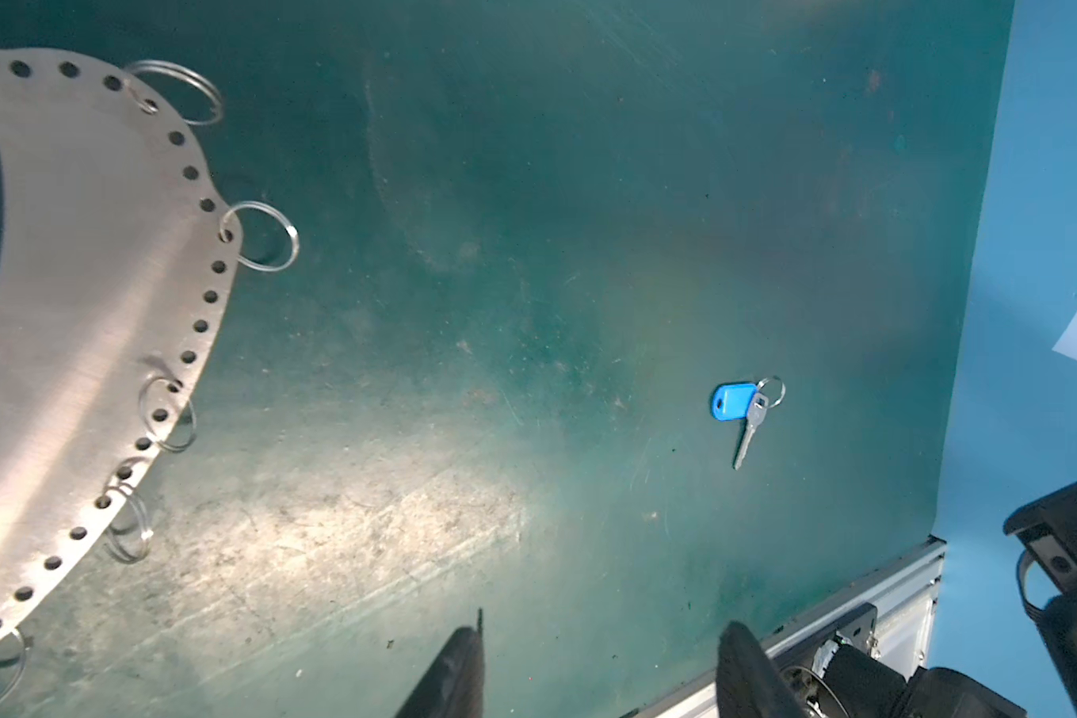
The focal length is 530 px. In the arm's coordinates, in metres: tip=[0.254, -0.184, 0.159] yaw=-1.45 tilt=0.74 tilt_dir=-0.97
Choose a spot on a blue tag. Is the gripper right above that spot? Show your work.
Blue tag: pixel (732, 395)
Spot straight below the gripper: (348, 442)
Gap right in the image ≈ 0.240 m
Gap up in the image ≈ -0.019 m, after correcting for the viewing angle (in raw pixels, the point is above the landing spot)
Image right, in the arm's axes = (cos(yaw), sin(yaw)) = (cos(-1.45), sin(-1.45)) = (0.121, -0.993)
Image up, in the arm's axes = (-sin(yaw), cos(yaw)) = (0.993, 0.121)
Move = gap right · image right + gap up · image up = 0.240 · (0.121, -0.993) + (-0.019) · (0.993, 0.121) = (0.010, -0.241) m
New position = tip + move = (0.254, -0.184) + (0.010, -0.241) = (0.264, -0.425) m
Distance to move = √(0.010² + (-0.241)²) = 0.241 m
Lined up (within 0.02 m)? 0.241 ≥ 0.02, so no
